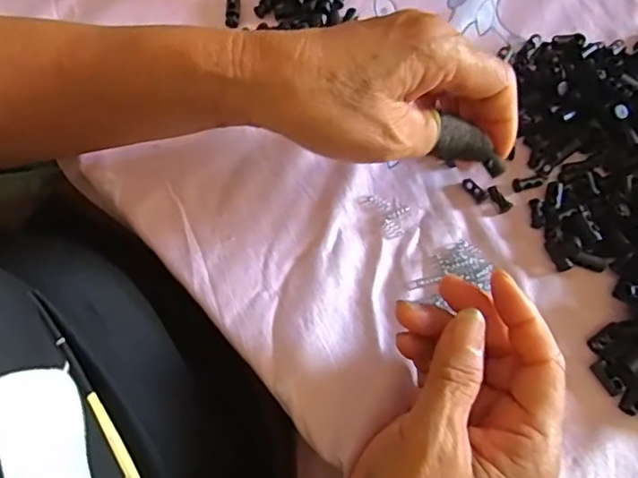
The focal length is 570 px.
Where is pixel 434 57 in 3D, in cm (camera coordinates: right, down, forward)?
(4.9, -7.8, 24.7)

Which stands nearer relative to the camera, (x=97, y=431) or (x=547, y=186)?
(x=97, y=431)

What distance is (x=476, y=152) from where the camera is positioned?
284mm

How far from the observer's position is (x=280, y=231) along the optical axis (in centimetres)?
33.1

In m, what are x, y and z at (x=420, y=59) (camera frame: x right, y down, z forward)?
(0.043, -0.077, 0.245)

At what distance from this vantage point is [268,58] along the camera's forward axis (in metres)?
0.25

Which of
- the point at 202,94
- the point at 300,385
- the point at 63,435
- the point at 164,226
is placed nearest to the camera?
the point at 63,435

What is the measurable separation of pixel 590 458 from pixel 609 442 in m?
0.01

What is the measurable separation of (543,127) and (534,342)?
15.5 centimetres

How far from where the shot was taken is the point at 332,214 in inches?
13.05

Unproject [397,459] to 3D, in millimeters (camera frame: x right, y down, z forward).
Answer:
(32, 89, 232)

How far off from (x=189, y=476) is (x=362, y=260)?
14.4 cm

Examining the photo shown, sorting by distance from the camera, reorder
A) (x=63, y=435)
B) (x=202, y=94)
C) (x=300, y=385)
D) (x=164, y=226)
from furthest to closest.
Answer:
(x=164, y=226) > (x=300, y=385) > (x=202, y=94) > (x=63, y=435)

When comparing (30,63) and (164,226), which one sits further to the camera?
(164,226)

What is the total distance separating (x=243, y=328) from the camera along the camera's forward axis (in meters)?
0.31

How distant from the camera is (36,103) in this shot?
0.27m

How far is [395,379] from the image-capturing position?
0.30 meters

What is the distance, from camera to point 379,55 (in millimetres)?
242

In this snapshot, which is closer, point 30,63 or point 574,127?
point 30,63

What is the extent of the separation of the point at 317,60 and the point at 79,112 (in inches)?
4.57

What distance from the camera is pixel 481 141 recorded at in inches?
11.05

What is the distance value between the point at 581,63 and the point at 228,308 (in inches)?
10.24

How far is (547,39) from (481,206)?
0.422ft
